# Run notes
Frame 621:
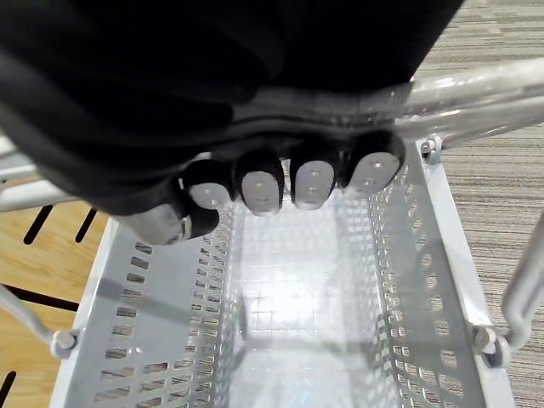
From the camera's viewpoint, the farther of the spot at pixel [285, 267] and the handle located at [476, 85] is the spot at pixel [285, 267].
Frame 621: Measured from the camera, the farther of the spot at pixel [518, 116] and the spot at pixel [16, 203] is the spot at pixel [16, 203].
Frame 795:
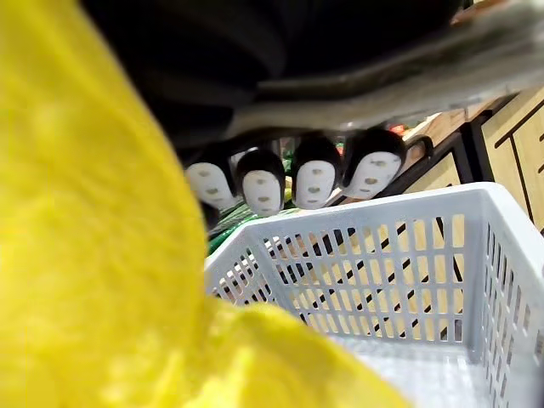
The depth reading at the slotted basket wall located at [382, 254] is 26.8cm.
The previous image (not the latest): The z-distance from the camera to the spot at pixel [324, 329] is 31.1cm.
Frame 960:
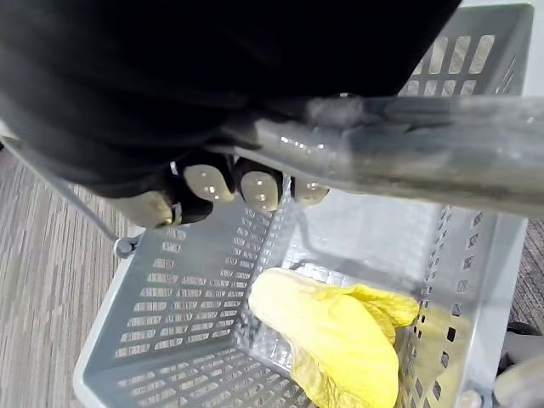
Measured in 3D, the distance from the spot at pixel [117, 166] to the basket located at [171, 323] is 26.5cm.
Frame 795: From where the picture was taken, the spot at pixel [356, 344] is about 30.8cm away.
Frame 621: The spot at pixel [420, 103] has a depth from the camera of 6.8cm.
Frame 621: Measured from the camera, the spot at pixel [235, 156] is 7.9cm away.
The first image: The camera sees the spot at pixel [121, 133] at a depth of 5.4cm.
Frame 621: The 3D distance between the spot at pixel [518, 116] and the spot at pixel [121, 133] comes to 10.8cm.
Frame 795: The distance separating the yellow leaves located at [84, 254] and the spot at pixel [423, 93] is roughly 10.1cm.
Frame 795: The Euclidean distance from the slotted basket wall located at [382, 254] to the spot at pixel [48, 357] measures 26.9cm.
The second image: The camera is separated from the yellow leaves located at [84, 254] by 7.3cm.
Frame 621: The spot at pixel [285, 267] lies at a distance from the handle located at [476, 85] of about 31.3cm.
